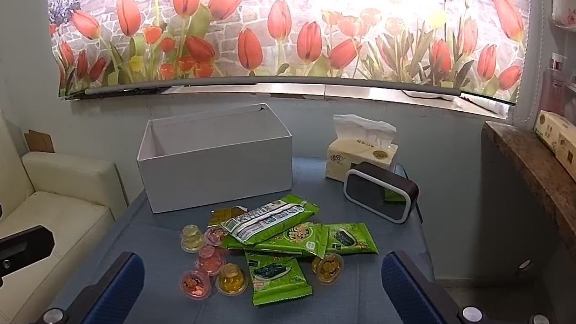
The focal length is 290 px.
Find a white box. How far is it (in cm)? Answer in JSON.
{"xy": [207, 158], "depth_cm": 50.0}
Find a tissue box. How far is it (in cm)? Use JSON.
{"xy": [344, 153], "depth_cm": 55.7}
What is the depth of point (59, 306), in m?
0.336
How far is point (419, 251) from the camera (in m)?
0.410
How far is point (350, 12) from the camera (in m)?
0.549
